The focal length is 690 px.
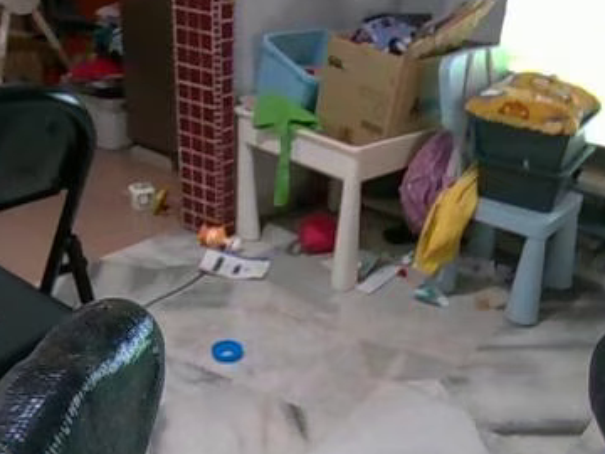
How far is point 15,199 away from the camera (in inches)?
34.45

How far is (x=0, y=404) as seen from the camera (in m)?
0.070

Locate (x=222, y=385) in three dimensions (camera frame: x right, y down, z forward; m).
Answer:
(-0.175, 0.348, 1.478)

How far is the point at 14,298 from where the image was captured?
3.273 ft

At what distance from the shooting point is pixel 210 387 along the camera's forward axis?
1476 mm

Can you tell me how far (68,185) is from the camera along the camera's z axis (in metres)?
0.922

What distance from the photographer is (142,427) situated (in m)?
0.093

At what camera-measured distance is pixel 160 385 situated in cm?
10.4

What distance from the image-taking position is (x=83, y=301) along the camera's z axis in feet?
3.266

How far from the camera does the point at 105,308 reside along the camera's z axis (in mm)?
98
